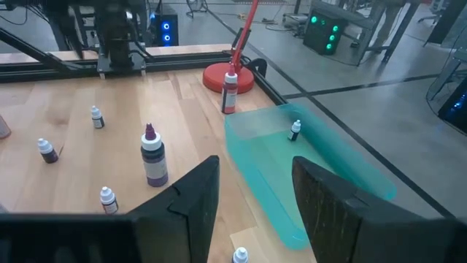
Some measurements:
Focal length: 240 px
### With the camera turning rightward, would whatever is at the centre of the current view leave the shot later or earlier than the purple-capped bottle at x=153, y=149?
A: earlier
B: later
B

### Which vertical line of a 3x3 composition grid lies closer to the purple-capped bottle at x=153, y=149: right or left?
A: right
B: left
B

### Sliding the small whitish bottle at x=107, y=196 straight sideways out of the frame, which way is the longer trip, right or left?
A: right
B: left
A

